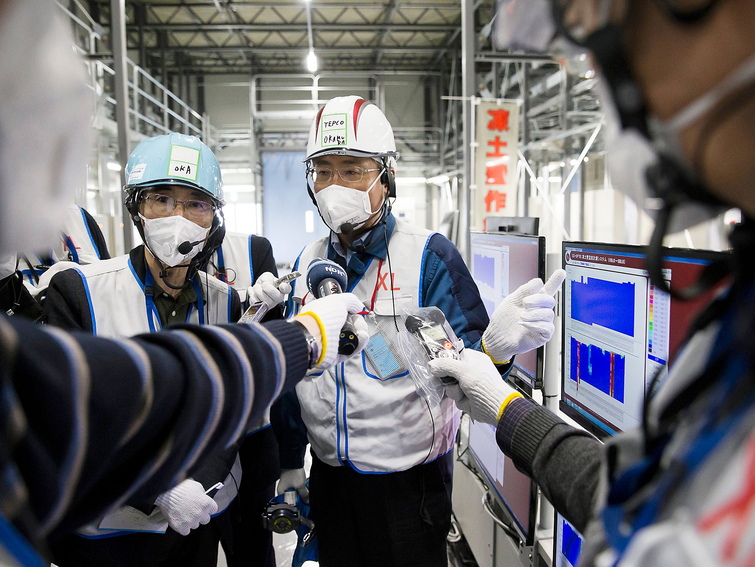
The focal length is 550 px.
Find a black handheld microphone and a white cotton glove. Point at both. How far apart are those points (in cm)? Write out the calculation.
Black handheld microphone: pixel (329, 286), depth ≈ 115.8 cm
White cotton glove: pixel (522, 320), depth ≈ 113.1 cm
Gap across the image ≈ 40.7 cm
Depth gap = 115.8 - 113.1 = 2.7 cm
Straight-line distance = √(gap across the image² + depth gap²) = √(40.7² + 2.7²) = 40.8 cm
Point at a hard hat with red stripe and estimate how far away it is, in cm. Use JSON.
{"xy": [351, 131], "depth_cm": 131.6}
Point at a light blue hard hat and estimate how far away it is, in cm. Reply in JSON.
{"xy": [174, 165], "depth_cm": 131.1}
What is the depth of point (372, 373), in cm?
123.7
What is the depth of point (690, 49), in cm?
48.0
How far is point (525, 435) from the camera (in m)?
0.815
